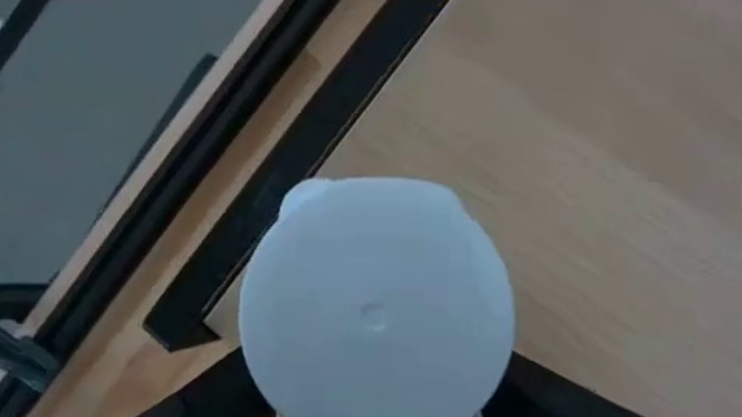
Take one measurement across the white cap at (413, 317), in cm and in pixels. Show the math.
Real size: about 3.8 cm
Opposite edges: (240, 317), (513, 317)
Apparent size = 513 - 240 = 273 px
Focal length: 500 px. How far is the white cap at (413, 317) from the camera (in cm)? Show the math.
Depth = focal length * real size / apparent size = 500 * 3.8 / 273 = 7.0 cm
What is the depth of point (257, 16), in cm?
29.4
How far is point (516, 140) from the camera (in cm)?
14.8
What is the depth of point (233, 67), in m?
0.288
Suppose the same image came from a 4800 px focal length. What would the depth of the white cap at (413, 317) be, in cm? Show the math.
Depth = focal length * real size / apparent size = 4800 * 3.8 / 273 = 66.8 cm
